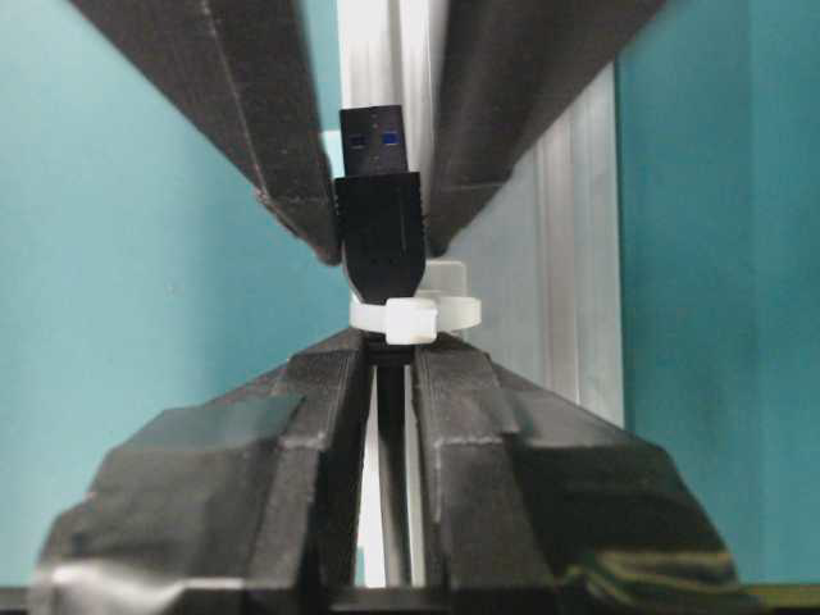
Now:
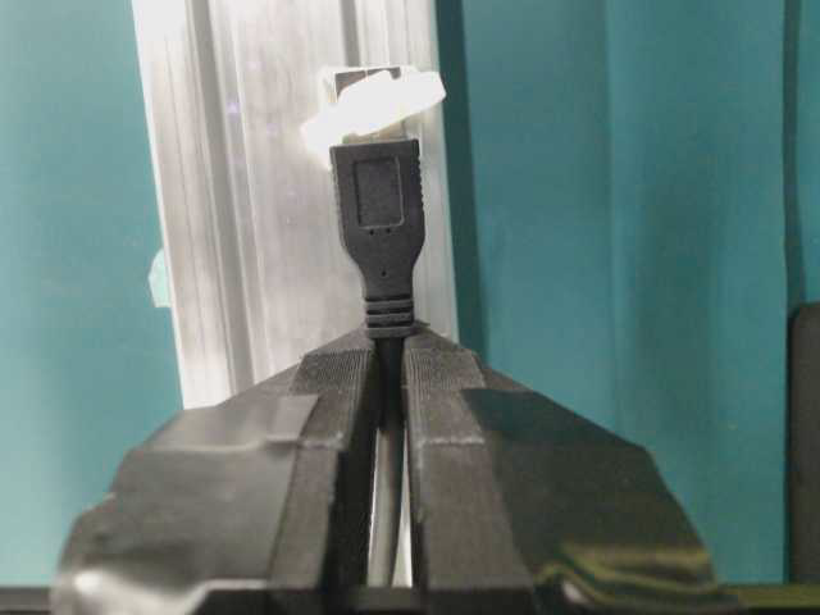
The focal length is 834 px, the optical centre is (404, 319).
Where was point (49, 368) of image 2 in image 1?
out of view
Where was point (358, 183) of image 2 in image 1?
moved
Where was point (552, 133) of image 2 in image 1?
out of view
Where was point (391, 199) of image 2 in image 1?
moved
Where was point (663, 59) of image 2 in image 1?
out of view
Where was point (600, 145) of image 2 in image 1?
out of view
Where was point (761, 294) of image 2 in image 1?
out of view
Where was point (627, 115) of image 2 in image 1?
out of view
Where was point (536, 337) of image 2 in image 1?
out of view
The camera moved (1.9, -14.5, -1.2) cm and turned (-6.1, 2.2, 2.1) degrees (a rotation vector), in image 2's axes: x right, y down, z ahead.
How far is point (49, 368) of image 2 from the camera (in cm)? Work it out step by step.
In image 1: out of view, so can't triangulate
Depth ≈ 19.5 cm
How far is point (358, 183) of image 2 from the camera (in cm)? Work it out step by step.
In image 1: it moved, so can't triangulate
Depth ≈ 14.1 cm
